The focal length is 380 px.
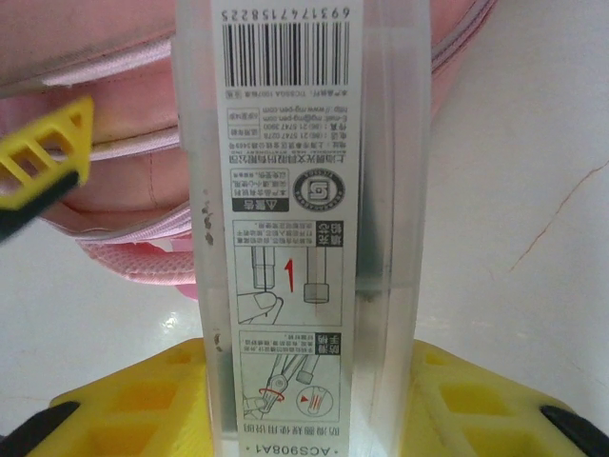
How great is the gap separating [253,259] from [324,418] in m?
0.037

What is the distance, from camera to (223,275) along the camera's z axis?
7.4 centimetres

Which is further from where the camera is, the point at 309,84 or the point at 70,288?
the point at 70,288

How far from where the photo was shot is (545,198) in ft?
0.627

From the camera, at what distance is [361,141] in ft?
0.222

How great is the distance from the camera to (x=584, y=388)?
0.209m

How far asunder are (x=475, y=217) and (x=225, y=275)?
0.557 feet

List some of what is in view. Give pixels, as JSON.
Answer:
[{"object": "clear box", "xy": [295, 190]}]

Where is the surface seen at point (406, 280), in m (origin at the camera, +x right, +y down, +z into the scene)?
(0.021, 0.010, 0.075)

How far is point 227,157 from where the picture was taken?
6.8 cm

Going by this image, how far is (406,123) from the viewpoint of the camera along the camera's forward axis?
0.070 m

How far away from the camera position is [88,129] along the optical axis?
0.148 meters

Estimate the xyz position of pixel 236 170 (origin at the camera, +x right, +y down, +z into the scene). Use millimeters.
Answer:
(-12, -11, 68)

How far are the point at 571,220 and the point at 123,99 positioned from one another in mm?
223

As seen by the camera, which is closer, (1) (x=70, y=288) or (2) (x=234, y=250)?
(2) (x=234, y=250)

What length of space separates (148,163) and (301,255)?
0.136m

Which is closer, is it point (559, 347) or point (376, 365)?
point (376, 365)

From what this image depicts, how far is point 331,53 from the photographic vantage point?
6.3 centimetres
